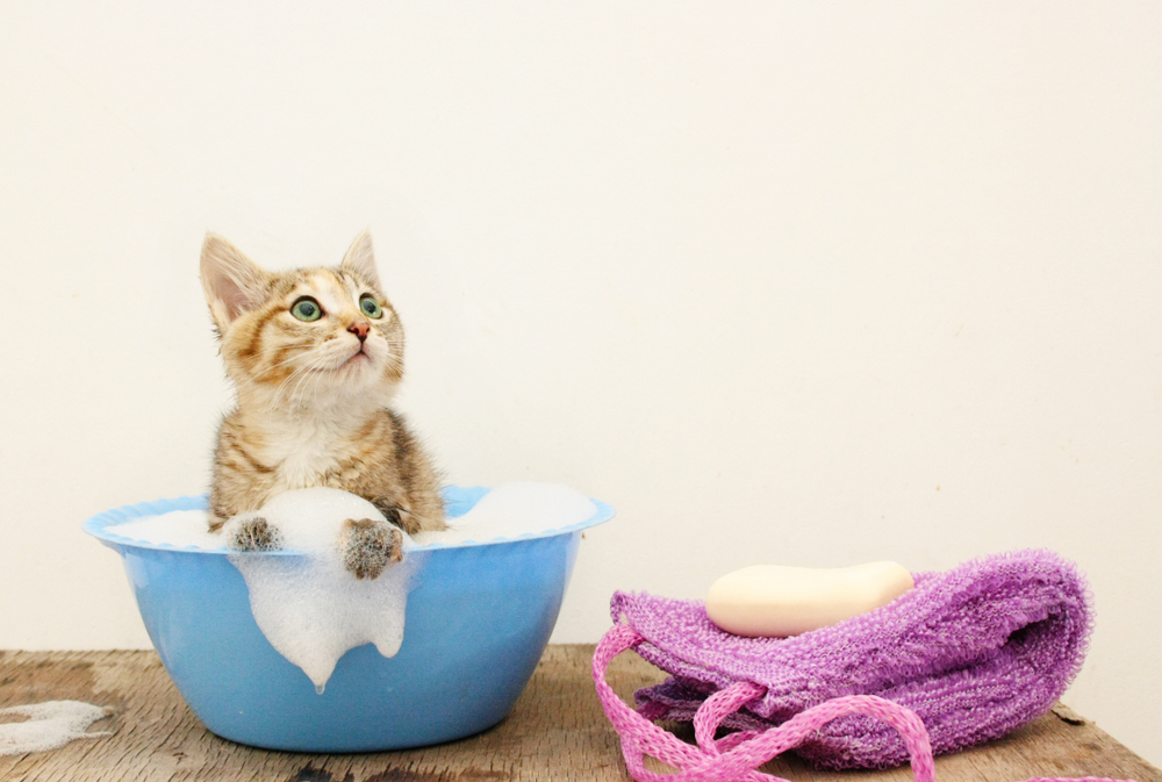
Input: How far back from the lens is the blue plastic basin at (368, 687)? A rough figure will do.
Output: Approximately 483 mm
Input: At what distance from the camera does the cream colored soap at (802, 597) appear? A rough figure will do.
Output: Approximately 519 mm
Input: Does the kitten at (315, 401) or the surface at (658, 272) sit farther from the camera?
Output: The surface at (658, 272)
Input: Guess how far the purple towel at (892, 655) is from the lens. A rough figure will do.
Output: Approximately 480 mm
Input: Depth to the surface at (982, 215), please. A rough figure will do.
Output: Approximately 708 mm
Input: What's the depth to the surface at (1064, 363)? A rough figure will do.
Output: Approximately 712 mm
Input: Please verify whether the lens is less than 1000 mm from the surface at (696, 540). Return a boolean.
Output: True
